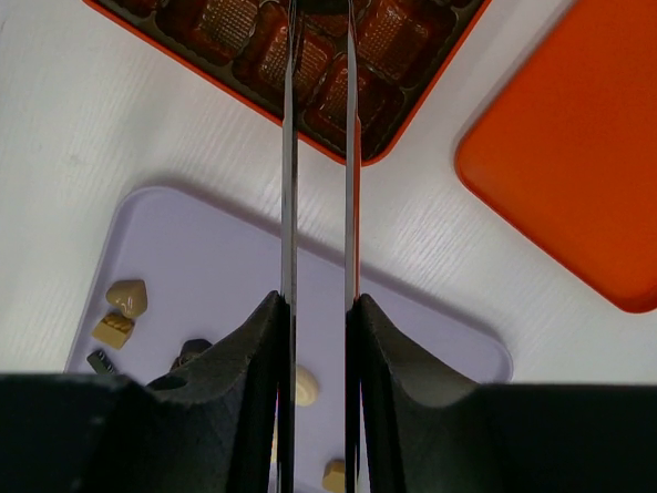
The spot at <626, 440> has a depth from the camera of 3.1 centimetres.
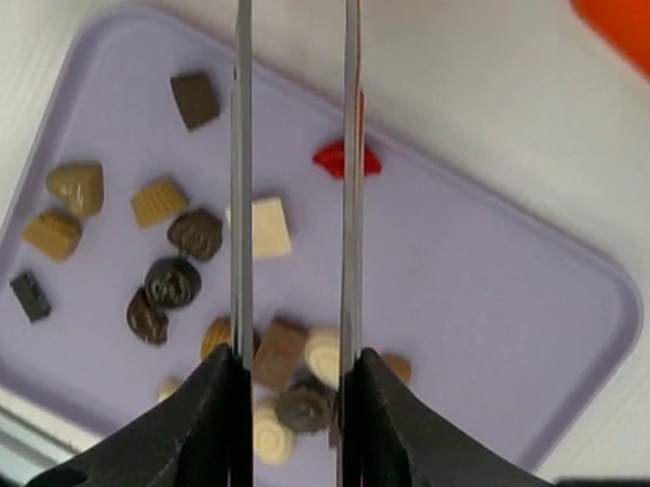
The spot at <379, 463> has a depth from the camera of 8.4 centimetres.
